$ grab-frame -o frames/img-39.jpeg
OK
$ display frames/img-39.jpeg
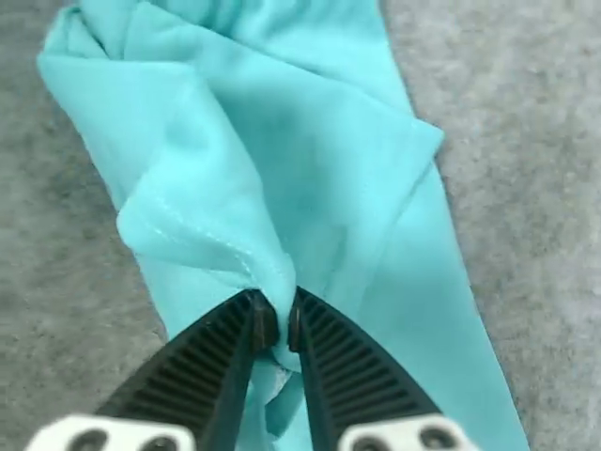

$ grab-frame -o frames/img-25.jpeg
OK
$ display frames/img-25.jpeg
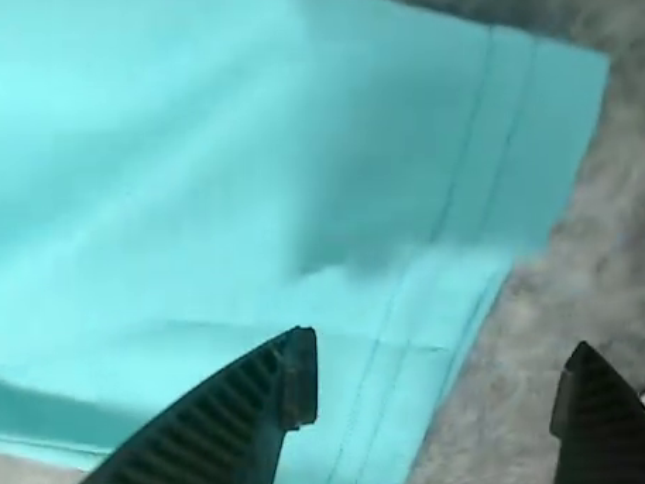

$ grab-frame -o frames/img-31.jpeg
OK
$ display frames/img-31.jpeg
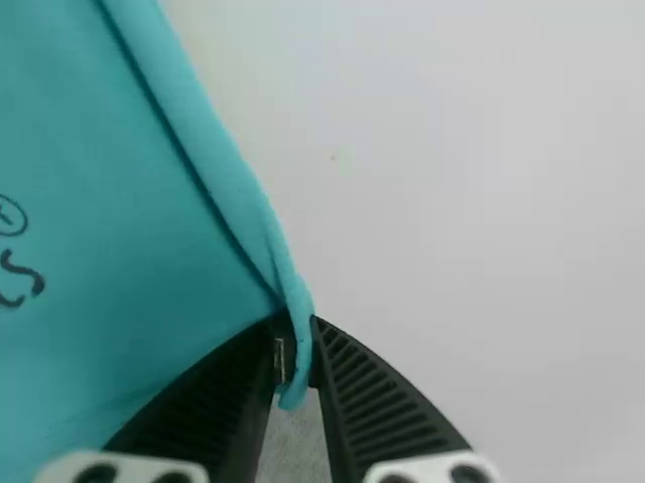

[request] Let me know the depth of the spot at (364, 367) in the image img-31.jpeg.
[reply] 103mm
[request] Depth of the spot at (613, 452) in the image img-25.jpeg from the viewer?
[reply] 91mm
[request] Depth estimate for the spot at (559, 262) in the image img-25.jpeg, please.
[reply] 136mm
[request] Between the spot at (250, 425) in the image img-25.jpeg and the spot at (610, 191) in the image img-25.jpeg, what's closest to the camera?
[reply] The spot at (250, 425) in the image img-25.jpeg
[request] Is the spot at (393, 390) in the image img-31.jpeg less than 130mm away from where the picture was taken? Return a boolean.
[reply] True
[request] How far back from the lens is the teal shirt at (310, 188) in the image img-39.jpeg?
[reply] 152mm
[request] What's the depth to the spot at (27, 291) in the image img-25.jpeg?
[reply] 133mm
